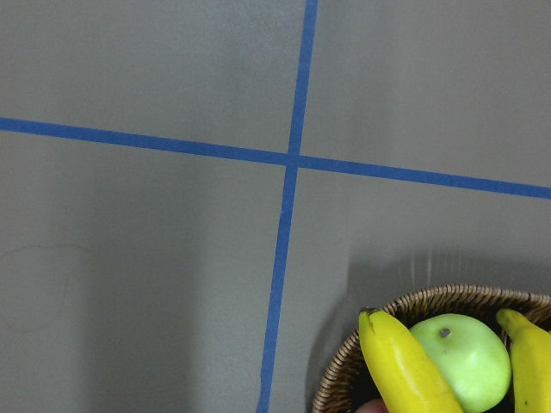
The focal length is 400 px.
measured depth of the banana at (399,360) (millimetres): 254
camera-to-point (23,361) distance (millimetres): 316
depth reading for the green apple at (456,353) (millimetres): 276
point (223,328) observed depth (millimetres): 327
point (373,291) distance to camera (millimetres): 336
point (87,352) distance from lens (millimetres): 320
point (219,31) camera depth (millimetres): 324
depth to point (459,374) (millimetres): 271
